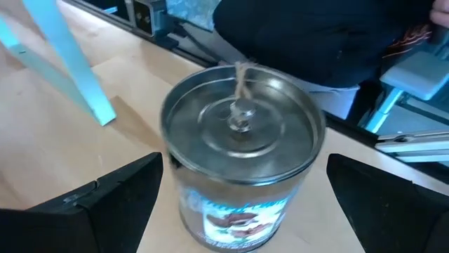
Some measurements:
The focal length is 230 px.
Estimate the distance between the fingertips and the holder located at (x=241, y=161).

~0.020 meters.

